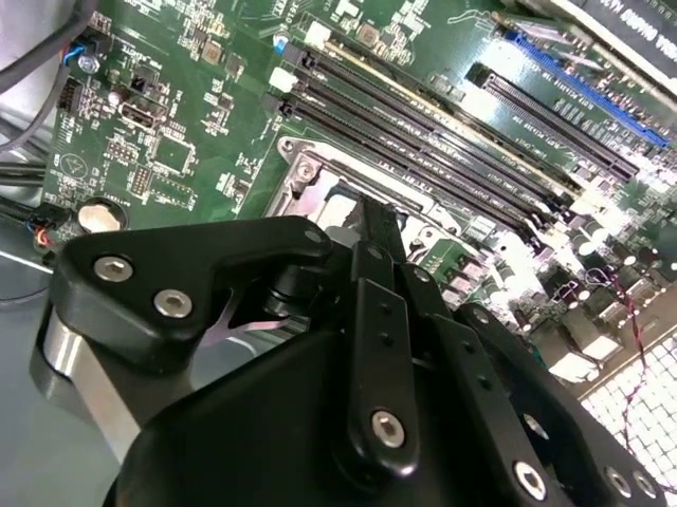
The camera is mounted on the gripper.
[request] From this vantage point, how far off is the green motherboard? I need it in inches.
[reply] 7.4 in
